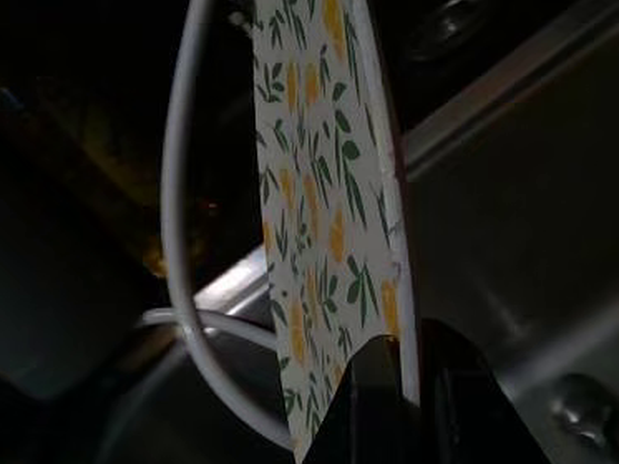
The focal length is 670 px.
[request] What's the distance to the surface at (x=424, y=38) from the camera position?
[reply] roughly 0.448 meters
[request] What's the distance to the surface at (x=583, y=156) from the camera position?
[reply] roughly 0.392 meters
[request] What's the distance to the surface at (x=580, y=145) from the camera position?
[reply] roughly 0.389 meters
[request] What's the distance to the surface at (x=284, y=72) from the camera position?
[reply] roughly 0.189 meters
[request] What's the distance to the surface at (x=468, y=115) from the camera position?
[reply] roughly 0.389 meters
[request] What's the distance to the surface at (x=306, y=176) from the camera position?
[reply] roughly 0.179 meters
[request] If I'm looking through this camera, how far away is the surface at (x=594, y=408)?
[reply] roughly 0.404 meters
